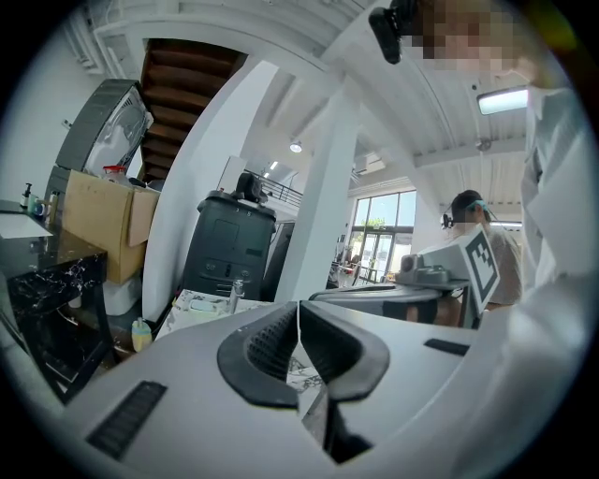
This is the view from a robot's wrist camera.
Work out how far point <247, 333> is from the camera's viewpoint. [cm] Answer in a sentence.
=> The distance from the camera to point <247, 333> is 6.1 cm.
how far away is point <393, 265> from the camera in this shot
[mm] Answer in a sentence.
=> Seen from the camera, point <393, 265> lies at a depth of 5220 mm.
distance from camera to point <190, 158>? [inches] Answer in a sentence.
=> The camera sees point <190, 158> at a depth of 25.4 in.
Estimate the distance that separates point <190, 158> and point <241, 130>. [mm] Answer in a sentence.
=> The segment joining point <190, 158> and point <241, 130> has a length of 1673 mm.
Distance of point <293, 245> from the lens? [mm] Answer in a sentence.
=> Along the camera's viewing axis, point <293, 245> is 923 mm out.
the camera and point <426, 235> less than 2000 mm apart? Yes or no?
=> No
